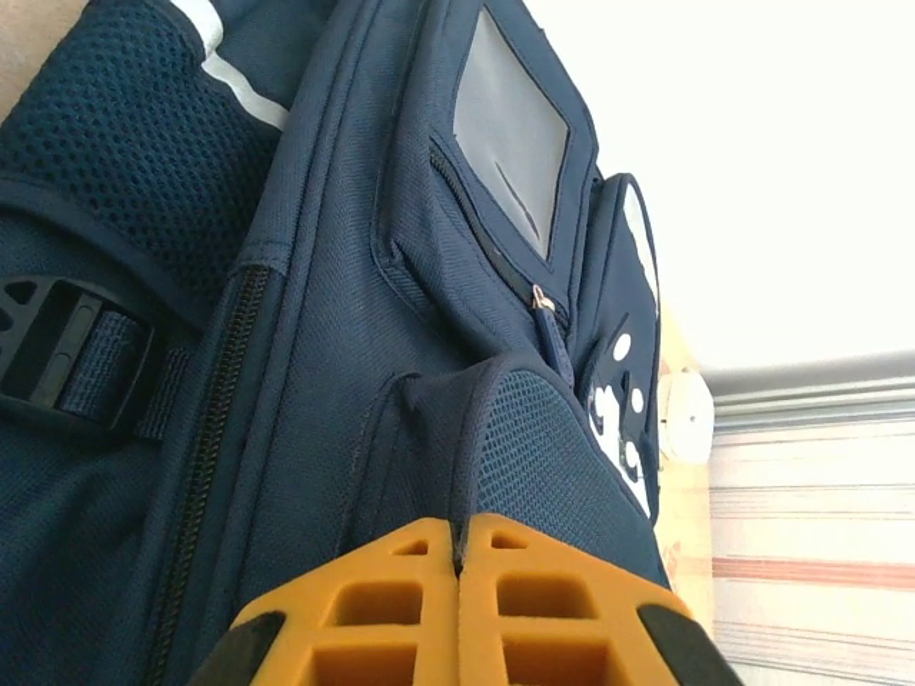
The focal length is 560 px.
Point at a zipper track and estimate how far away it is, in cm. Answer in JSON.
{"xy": [208, 443], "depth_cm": 11.0}
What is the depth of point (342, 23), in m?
0.157
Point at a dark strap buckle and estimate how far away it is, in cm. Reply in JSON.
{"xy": [59, 320], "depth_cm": 12.4}
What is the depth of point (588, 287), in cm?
25.8
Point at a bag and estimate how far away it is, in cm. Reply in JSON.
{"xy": [329, 289], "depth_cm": 13.2}
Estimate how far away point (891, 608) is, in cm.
67.4
